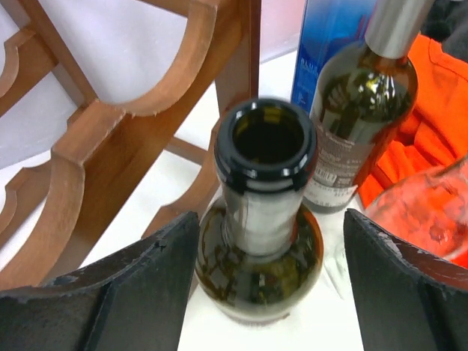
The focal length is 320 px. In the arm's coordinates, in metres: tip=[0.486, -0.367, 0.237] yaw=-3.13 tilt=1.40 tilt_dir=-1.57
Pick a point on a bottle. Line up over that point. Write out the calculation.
Bottle: at (259, 257)
Where the gripper would land: (270, 217)
Offset right in the image ≈ -0.004 m
Offset up in the image ≈ -0.018 m
Image right, in the arm's axes = (cos(yaw), sin(yaw)) = (cos(-3.13), sin(-3.13)) = (-1.000, -0.012)
Image up, in the arm's axes = (-sin(yaw), cos(yaw)) = (0.012, -1.000)
Move = offset right × image right + offset up × image up = -0.004 × (-1.000, -0.012) + (-0.018) × (0.012, -1.000) = (0.004, 0.018) m
Goal = tip + move = (0.486, -0.367) + (0.004, 0.018) = (0.490, -0.349) m
Distance to move = √(0.004² + 0.018²) = 0.018 m
Lined up to begin with (within 0.02 m)? 0.018 < 0.02, so yes
